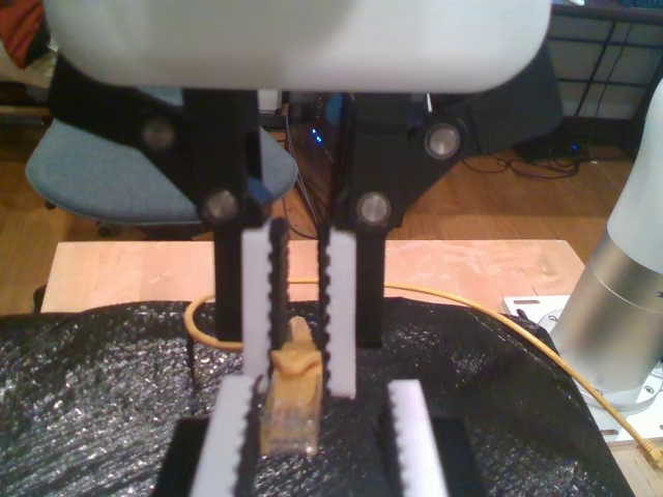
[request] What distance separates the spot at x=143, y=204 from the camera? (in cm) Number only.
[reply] 114.0
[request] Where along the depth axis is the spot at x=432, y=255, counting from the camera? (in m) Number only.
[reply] 0.744
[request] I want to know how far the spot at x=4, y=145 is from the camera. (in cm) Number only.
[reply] 207.5
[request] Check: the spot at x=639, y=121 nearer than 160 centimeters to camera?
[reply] No.
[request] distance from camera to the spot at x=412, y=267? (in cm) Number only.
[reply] 72.1
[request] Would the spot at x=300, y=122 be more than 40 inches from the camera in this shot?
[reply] Yes.
